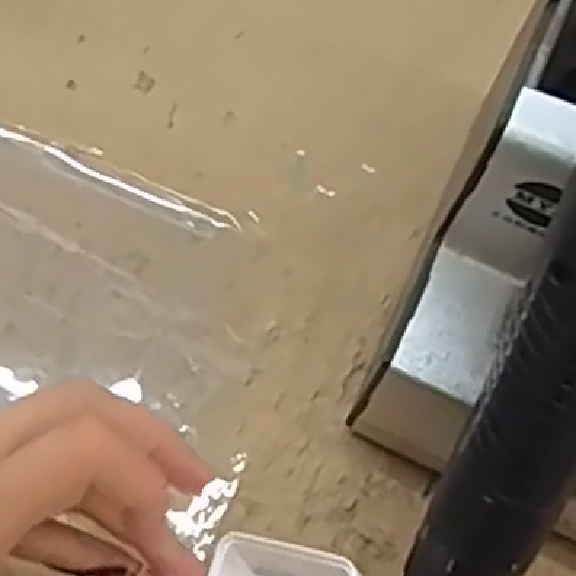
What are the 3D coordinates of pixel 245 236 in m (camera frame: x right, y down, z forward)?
(-0.020, -0.024, 0.431)

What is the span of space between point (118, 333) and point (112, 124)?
4.35 inches

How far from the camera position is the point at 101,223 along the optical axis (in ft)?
1.397

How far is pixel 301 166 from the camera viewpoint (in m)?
0.451

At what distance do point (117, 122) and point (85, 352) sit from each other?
121 mm

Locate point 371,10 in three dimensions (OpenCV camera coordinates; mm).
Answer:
(44, -149, 503)

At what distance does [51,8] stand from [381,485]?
0.288m

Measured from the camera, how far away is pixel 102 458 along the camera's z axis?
10.07 inches

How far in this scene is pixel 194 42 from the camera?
47.2cm

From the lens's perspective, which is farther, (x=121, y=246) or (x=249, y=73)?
(x=249, y=73)

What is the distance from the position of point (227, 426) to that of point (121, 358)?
0.053m

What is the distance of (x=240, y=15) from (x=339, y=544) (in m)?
0.266

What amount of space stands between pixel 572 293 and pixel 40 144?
0.897 feet

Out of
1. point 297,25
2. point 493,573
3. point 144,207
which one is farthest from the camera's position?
point 297,25

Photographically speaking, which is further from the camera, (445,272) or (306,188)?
(306,188)

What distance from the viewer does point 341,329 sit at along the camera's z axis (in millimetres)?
415

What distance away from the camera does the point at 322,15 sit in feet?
1.625

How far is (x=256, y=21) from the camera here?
0.483 meters

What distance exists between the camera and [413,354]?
33.1 centimetres

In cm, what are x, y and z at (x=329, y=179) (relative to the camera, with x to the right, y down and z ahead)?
(1.9, -5.2, 45.1)

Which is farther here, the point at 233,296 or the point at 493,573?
the point at 233,296

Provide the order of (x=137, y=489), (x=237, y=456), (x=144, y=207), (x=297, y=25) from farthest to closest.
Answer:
(x=297, y=25) > (x=144, y=207) > (x=237, y=456) > (x=137, y=489)

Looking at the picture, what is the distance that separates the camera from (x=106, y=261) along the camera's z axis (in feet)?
1.372
